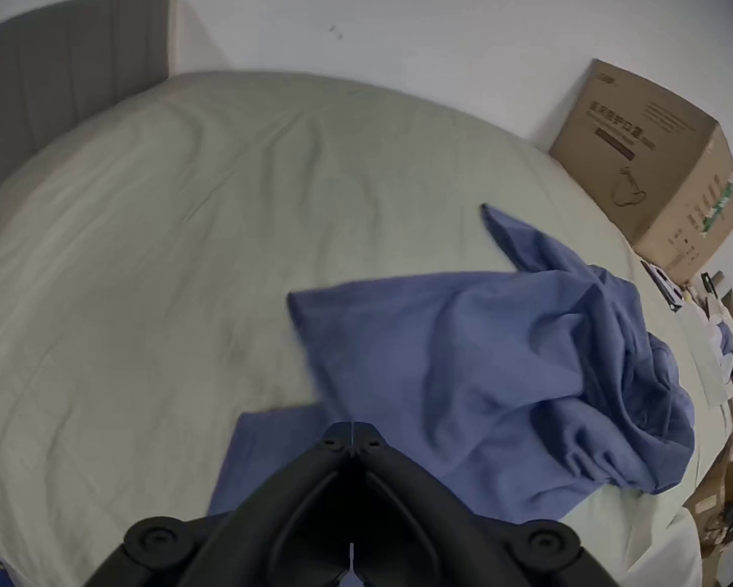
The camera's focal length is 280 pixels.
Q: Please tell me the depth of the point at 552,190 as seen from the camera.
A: approx. 20.8 inches
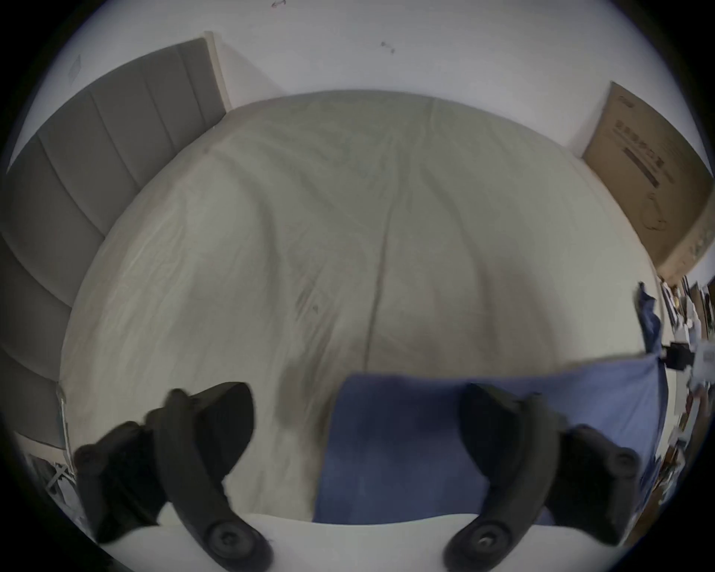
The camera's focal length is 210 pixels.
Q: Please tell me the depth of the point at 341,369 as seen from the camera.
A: approx. 4.5 inches
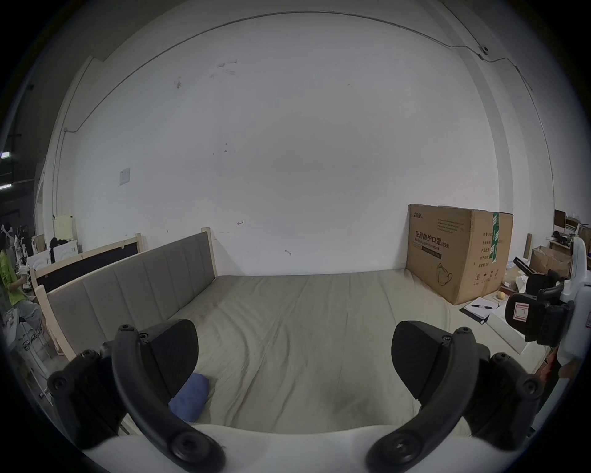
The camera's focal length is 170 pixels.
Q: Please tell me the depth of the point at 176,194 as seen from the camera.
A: approx. 47.4 inches
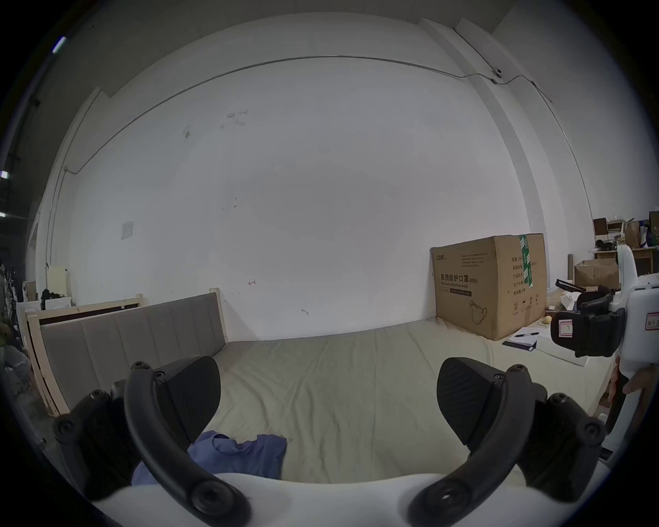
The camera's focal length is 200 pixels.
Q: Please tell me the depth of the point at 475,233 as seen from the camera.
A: approx. 49.6 inches
